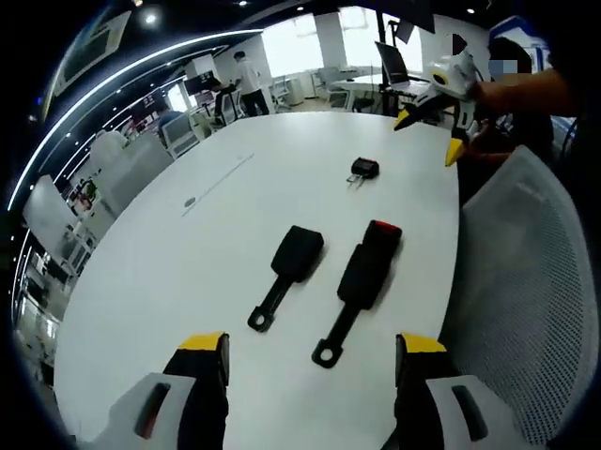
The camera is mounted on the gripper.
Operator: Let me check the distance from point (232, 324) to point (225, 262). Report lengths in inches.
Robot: 4.1
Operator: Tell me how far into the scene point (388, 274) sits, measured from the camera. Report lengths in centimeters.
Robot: 24.1
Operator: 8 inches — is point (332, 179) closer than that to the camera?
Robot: Nope.
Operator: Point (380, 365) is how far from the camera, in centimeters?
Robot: 17.5
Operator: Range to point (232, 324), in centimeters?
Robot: 23.1
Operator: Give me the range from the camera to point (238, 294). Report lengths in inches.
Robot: 10.1
